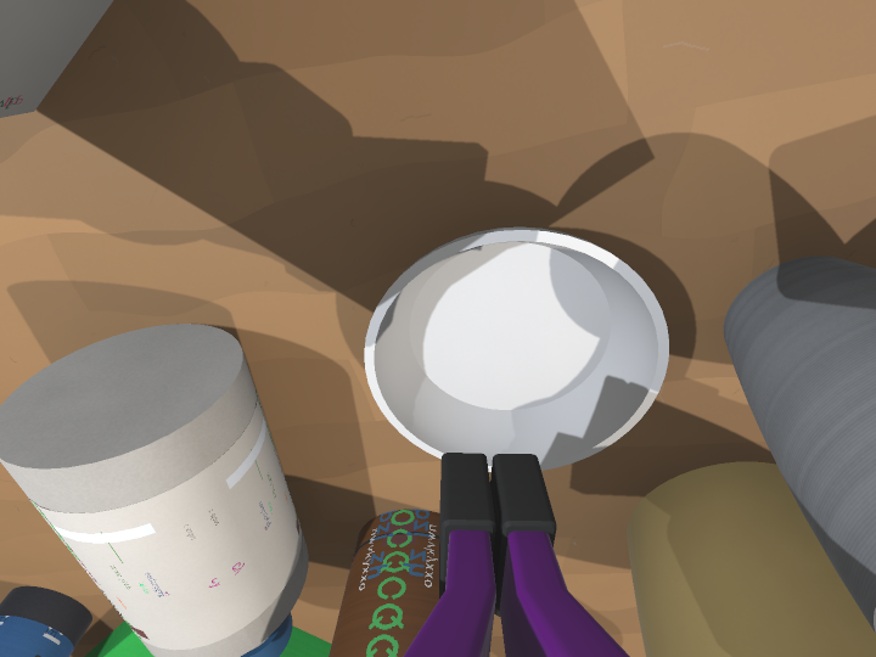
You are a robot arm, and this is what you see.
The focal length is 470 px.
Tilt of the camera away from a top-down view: 33°
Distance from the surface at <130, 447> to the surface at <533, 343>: 10.7 cm
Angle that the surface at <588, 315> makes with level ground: 0°
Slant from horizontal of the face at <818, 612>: 87°
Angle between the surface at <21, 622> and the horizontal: 89°
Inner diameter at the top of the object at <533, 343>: 7.5 cm
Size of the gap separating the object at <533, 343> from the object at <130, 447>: 3.4 cm
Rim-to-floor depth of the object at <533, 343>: 1.8 cm
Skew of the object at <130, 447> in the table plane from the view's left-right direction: 87°
